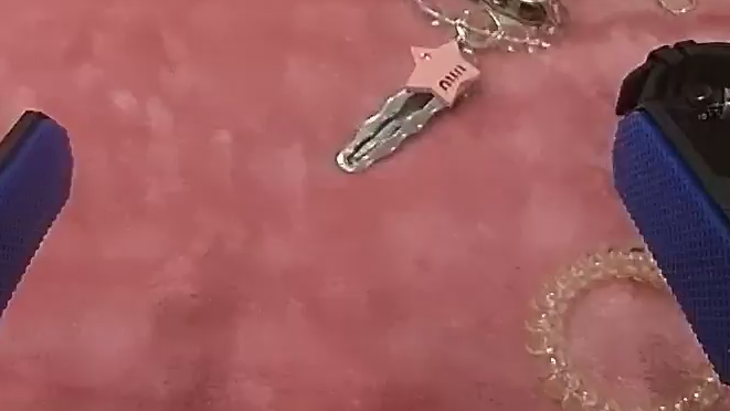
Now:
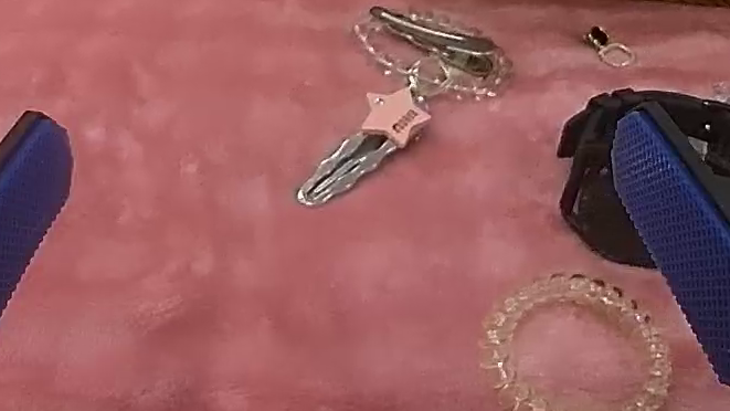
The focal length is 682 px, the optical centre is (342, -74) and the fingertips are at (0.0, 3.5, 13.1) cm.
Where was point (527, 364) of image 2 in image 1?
[579, 350]
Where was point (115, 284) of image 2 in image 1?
[139, 267]
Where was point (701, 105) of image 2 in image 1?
out of view
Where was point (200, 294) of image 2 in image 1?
[228, 276]
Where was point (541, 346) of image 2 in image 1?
[594, 329]
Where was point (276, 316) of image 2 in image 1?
[309, 298]
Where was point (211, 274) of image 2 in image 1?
[241, 253]
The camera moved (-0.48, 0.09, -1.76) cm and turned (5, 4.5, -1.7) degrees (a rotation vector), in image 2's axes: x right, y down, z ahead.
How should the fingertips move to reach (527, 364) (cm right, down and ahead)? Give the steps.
Same point in image 1: (579, 350)
Lens distortion: noticeable, but triangulation still works here
Corrected for the turn = (579, 350) rotated by (-5, -4.5, 1.7) degrees = (519, 432)
Disparity in y = 432 - 364 = 68 px
Pixels from centre = 432 - (-74) = 506 px
Depth = (focal length * move down - pixels from centre * move ahead) / disparity = (682 * 0.09 - 506 * (-1.76)) / 68 = (61.38 - (-890.56)) / 68 = 951.94 / 68 = 14.0 cm
Right of the camera ~ 4.6 cm
Down from the camera ~ 10.9 cm
Offset = (right, down, depth) - fingertips = (4.6, 10.9, 14.0) - (0.0, 3.5, 13.1) = (4.6, 7.4, 0.9) cm
Between the fingers? no
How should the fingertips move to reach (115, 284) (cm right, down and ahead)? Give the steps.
Same point in image 1: (139, 267)
Lens distortion: too large to triangulate
Depth by eye ~ 15.6 cm
Right of the camera ~ -6.1 cm
Down from the camera ~ 9.5 cm
Offset = (right, down, depth) - fingertips = (-6.1, 9.5, 15.6) - (0.0, 3.5, 13.1) = (-6.1, 6.0, 2.5) cm
Between the fingers? no
